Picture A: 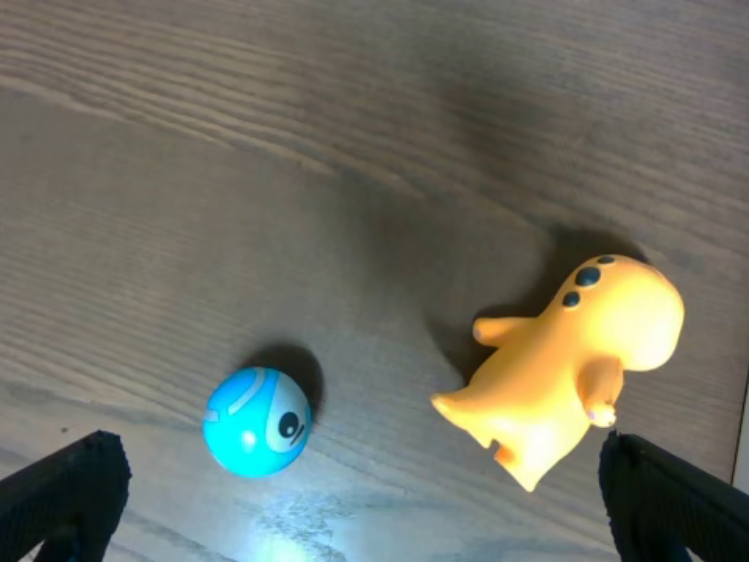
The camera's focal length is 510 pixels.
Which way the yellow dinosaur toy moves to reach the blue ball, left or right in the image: left.
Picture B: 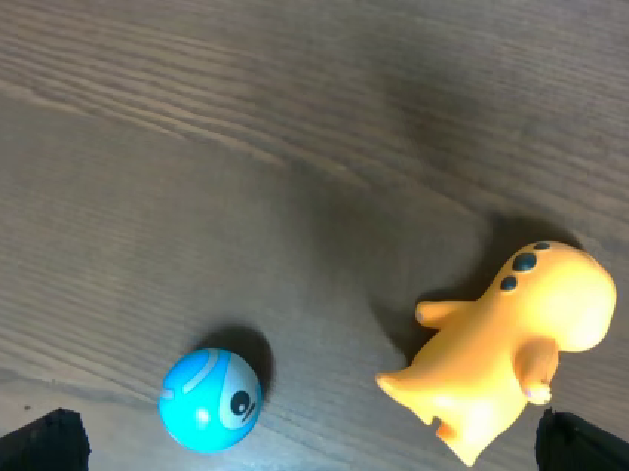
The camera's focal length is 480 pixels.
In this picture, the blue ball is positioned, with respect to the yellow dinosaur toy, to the left.
